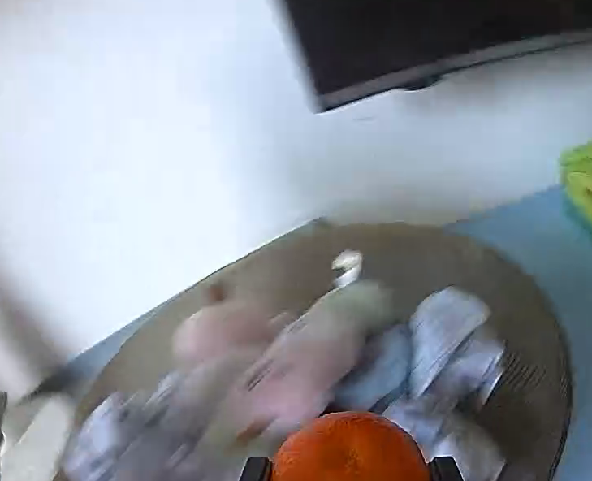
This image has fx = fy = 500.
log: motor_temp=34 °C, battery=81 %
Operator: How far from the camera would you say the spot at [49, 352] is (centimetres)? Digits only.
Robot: 43.7
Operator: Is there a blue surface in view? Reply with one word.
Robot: Yes
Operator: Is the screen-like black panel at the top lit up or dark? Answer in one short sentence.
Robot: The black panel is dark.
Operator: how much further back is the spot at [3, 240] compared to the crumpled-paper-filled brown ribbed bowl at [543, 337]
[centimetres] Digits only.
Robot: 21.2
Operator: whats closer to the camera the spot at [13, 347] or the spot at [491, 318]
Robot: spot at [491, 318]
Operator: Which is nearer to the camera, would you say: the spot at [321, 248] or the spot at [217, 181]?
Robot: spot at [321, 248]
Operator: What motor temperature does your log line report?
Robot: 34 °C
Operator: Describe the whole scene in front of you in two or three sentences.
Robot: A round brown container holding a jumble of pinkish, pale and greyish items sits on a blue surface, with a round orange object close to you at the bottom of the view. Behind it is a white wall with a dark panel at the top, and something bright green is at the right edge. The picture is tilted and blurred.
